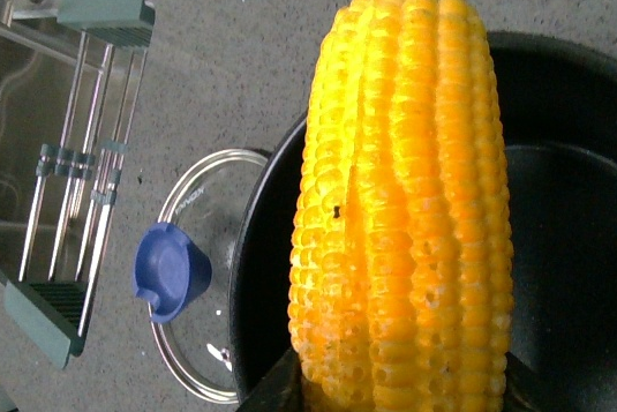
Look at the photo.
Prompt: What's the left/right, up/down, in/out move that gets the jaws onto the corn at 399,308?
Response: Right by 1 mm / up by 21 mm / back by 12 mm

